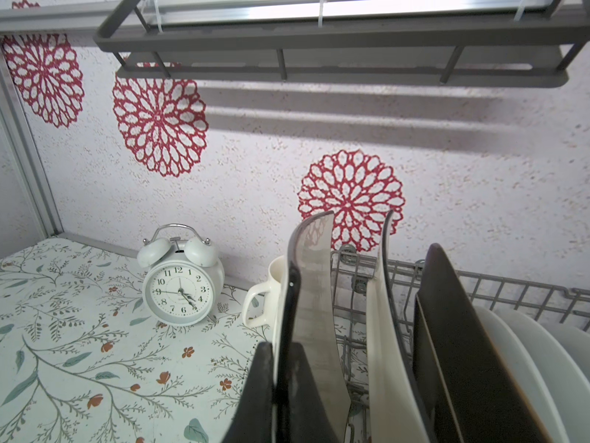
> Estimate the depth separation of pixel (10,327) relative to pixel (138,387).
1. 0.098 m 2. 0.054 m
2
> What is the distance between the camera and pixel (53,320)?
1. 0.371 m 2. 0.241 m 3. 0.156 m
1
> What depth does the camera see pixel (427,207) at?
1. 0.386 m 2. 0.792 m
1
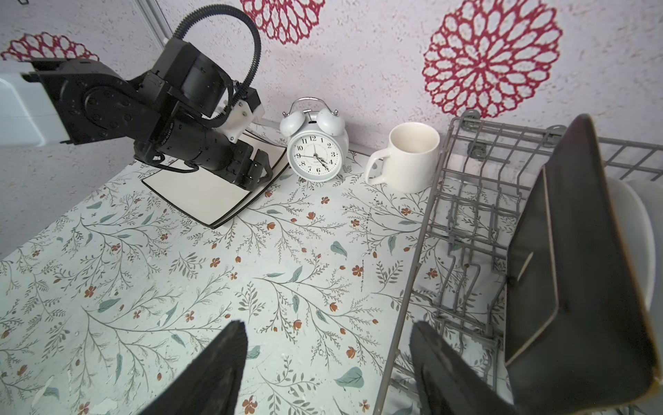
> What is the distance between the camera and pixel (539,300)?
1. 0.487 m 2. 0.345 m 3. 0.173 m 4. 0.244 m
3
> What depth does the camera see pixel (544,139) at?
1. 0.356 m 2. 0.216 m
1
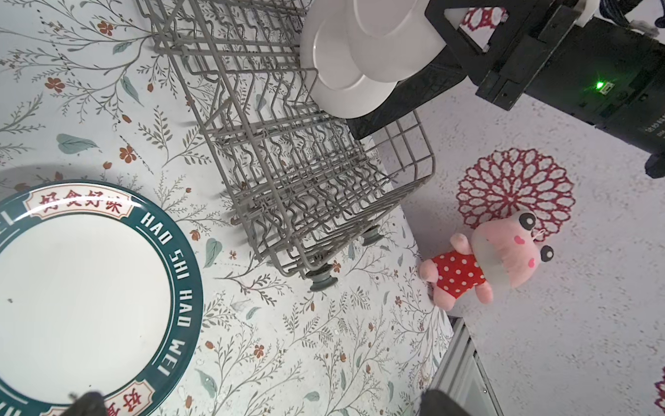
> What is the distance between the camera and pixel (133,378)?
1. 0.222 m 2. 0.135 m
1
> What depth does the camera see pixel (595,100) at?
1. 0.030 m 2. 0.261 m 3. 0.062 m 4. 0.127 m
2
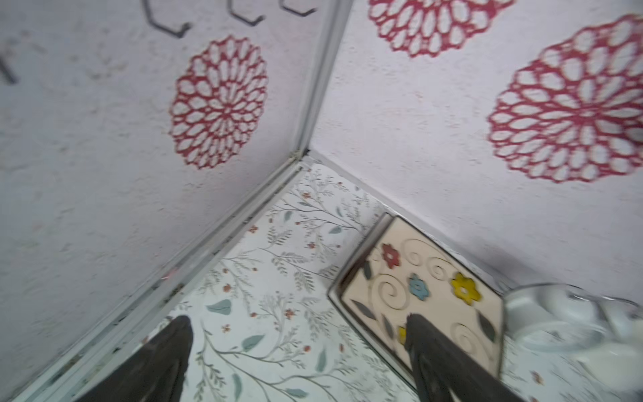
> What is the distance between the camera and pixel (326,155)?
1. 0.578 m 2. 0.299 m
1
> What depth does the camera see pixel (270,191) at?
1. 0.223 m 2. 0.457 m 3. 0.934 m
2
